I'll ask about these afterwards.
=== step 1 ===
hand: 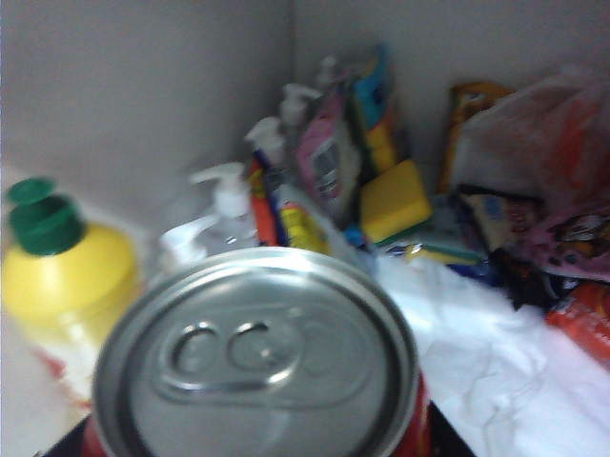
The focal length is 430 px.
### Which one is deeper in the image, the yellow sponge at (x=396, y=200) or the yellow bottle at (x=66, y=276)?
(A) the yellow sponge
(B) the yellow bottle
(A)

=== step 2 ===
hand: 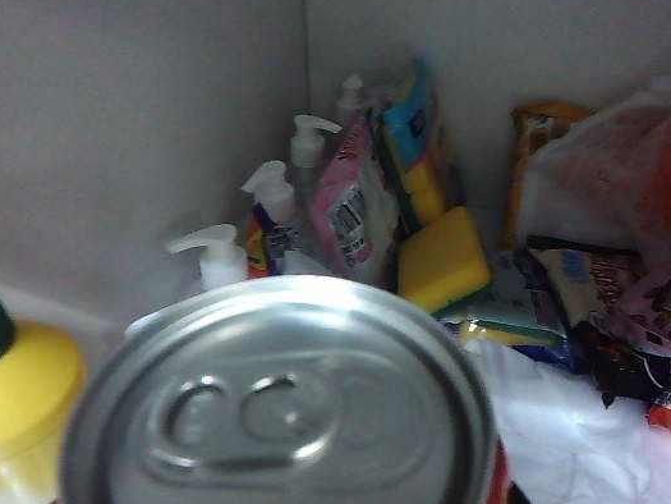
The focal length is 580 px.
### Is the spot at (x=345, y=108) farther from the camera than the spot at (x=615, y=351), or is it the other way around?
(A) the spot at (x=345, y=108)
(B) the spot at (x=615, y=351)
(A)

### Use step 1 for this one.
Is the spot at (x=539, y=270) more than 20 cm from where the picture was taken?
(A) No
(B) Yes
(B)

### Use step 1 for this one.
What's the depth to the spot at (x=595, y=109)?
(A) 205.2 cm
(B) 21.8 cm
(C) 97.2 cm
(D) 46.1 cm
(D)

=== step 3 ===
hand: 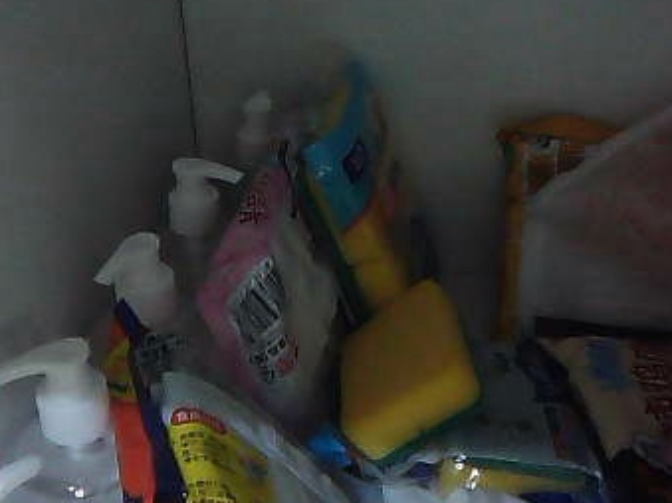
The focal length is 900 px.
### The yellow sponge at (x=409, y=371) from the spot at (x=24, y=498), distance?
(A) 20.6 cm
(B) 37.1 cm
(A)

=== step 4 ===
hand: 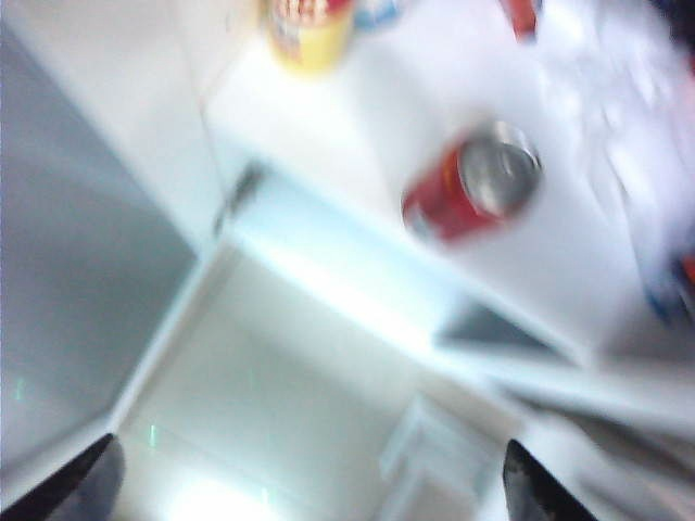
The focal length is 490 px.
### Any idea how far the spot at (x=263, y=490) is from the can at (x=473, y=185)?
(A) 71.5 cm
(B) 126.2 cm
(A)

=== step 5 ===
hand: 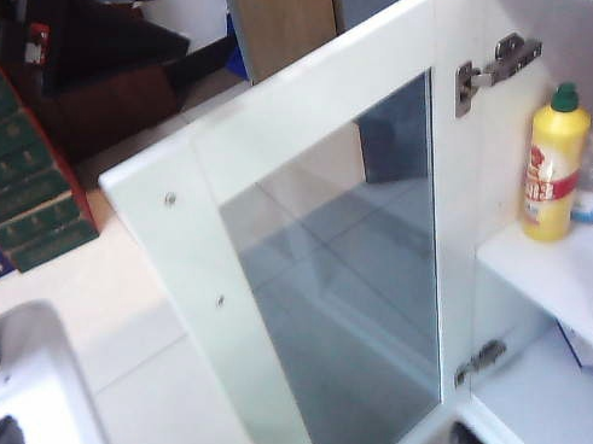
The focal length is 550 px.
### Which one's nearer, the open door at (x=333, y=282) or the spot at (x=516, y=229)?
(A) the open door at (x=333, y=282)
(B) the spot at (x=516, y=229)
(A)

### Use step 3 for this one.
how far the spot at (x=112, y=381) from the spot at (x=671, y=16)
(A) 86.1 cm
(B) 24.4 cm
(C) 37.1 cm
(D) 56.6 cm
(C)

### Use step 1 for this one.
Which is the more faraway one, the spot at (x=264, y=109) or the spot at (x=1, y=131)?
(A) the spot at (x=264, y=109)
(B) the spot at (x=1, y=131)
(A)

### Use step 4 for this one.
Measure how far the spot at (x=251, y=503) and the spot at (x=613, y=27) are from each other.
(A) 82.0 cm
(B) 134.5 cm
(A)

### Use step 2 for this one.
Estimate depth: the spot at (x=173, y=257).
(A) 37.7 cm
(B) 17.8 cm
(A)

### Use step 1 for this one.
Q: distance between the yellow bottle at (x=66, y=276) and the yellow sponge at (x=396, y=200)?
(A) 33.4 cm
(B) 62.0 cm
(A)

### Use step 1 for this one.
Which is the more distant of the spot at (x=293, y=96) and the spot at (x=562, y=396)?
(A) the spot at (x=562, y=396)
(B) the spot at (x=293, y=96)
(B)

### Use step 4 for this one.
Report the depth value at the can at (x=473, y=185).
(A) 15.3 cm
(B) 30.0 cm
(B)

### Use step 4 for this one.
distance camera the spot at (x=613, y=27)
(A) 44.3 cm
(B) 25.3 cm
(A)

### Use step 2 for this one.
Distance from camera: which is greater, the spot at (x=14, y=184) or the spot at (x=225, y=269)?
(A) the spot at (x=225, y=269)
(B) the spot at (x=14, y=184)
(A)

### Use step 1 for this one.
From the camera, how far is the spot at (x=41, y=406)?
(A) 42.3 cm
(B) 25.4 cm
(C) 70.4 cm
(B)

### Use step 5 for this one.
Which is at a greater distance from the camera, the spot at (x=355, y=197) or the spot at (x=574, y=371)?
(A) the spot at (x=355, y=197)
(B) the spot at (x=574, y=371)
(B)

